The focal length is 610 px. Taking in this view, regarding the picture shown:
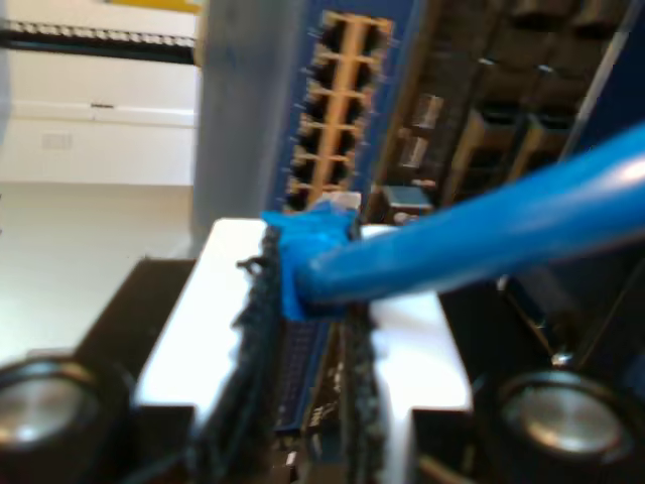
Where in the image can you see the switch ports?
(328, 112)

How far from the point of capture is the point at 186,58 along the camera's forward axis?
85.2 centimetres

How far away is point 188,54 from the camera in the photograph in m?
0.85

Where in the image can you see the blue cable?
(474, 242)

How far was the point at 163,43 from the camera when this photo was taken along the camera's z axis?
83.6 centimetres
